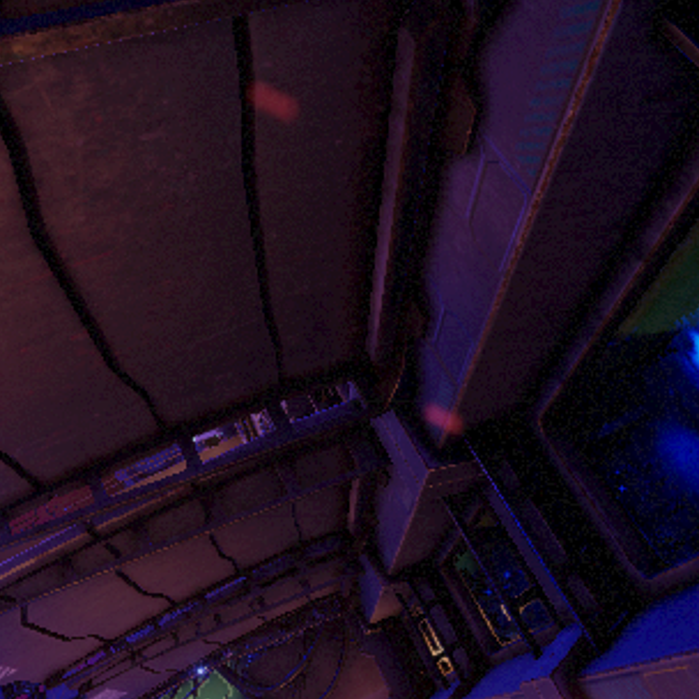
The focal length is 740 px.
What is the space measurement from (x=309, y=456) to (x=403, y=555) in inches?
106

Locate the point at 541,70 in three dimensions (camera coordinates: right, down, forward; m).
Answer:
(0.66, -0.97, 2.44)

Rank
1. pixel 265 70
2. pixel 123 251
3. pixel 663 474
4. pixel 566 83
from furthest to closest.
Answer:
pixel 663 474, pixel 123 251, pixel 265 70, pixel 566 83

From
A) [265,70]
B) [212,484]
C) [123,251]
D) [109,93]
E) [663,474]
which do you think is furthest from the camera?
[212,484]

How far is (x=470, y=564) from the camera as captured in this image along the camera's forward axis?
8812mm

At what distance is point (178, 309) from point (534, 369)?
212cm

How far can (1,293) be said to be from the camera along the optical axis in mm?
3182

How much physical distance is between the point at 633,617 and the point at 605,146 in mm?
3332

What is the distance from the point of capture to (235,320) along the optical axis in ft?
13.9

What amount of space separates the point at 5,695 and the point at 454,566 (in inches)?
730

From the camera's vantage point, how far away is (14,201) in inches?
110

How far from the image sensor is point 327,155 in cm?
326

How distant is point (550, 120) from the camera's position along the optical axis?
2.52 meters

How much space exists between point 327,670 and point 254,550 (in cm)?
1883

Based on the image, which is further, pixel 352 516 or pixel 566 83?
pixel 352 516

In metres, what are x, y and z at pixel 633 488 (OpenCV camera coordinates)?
(1.75, 0.83, 4.58)

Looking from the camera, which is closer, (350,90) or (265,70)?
(265,70)

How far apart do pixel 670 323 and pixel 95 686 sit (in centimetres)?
955

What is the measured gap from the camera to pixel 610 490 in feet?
15.9

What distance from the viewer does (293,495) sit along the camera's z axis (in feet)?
21.1

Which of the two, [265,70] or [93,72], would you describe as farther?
[265,70]

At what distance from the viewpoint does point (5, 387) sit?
380 centimetres

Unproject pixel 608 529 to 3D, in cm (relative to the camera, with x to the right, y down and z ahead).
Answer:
(165, 112, 474)
